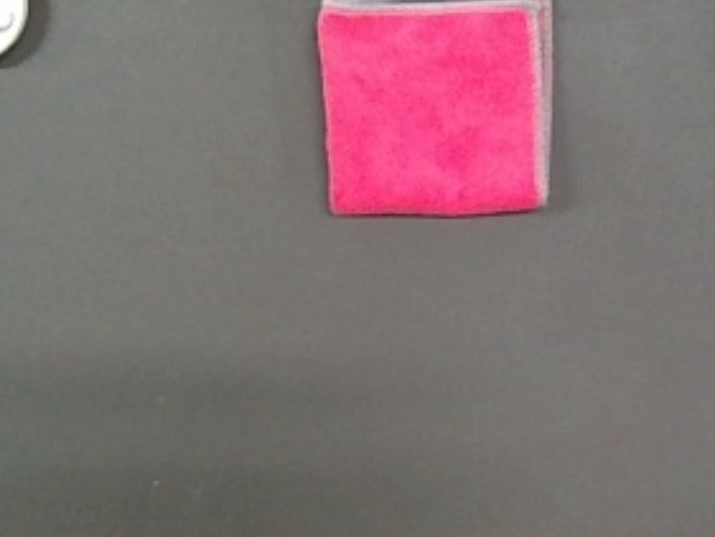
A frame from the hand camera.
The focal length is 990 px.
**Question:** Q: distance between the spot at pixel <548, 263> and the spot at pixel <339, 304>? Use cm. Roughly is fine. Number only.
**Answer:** 12

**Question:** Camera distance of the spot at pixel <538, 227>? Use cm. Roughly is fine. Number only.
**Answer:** 55

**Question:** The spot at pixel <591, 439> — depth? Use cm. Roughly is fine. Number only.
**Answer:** 56

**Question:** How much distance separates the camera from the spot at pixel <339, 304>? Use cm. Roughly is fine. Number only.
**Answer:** 57

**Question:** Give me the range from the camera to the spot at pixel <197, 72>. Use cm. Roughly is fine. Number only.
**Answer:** 57

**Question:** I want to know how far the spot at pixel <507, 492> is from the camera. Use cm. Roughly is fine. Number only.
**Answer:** 58

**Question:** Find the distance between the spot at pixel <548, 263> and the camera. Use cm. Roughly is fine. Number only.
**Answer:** 55

